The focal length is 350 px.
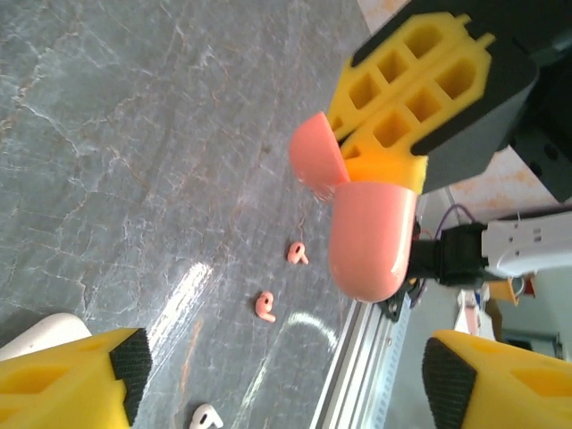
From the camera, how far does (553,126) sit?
0.127 metres

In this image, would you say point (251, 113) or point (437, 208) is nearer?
point (251, 113)

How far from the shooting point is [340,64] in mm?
489

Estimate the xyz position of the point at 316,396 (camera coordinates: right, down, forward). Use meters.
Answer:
(0.038, 0.198, 0.383)

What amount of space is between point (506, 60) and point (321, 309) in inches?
13.39

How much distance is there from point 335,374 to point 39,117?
0.382 m

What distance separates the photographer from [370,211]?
86mm

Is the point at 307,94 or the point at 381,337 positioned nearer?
the point at 307,94

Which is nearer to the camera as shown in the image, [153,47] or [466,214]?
[153,47]

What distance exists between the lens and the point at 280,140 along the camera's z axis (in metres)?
0.375

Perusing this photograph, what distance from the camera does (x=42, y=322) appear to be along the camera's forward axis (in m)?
0.190

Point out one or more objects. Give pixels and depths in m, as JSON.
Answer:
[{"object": "table", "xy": [135, 135], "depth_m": 0.253}, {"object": "coral-pink charging case", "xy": [371, 238], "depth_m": 0.086}]

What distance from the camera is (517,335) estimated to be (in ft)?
9.664

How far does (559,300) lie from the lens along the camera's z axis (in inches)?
110.25

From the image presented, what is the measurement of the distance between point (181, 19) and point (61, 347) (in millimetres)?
292

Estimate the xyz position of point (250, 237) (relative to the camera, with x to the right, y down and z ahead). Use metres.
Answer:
(-0.029, 0.021, 0.330)

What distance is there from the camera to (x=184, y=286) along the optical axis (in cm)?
27.3

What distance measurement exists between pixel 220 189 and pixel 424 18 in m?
0.222
